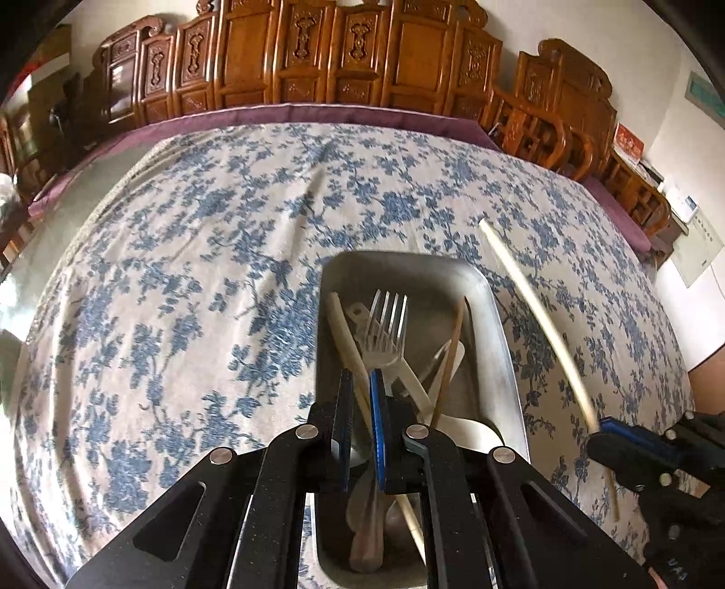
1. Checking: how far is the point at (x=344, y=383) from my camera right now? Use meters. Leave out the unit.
0.110
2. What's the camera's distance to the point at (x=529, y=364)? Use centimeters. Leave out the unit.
22.0
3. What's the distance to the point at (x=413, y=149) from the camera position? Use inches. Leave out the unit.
16.8
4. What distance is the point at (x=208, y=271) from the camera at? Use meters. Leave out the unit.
0.237
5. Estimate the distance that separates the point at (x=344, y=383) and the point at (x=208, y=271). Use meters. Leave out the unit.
0.200
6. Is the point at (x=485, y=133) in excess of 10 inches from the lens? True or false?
True.
